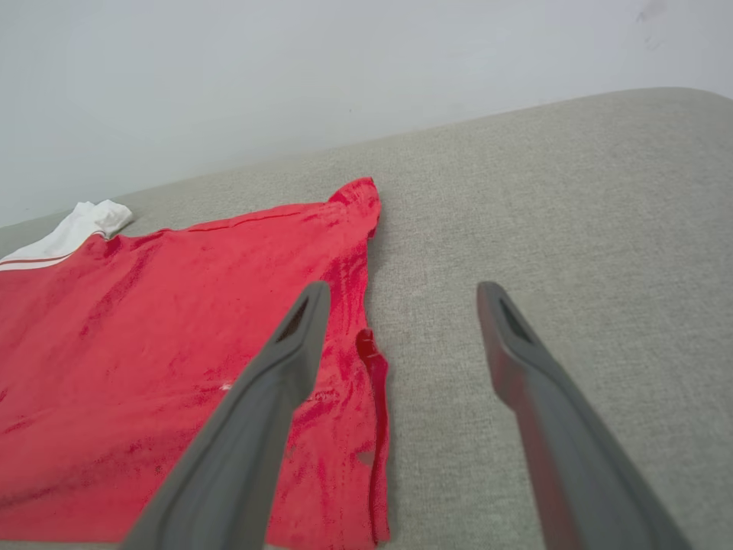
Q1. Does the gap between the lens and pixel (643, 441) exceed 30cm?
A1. No

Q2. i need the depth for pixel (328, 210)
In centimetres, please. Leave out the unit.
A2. 30.1

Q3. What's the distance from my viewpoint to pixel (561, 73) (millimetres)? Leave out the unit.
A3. 509

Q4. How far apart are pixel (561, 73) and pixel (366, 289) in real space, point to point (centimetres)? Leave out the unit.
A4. 49.2

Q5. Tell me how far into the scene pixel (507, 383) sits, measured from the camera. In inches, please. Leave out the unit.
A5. 3.1

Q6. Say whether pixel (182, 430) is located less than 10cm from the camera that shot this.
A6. No

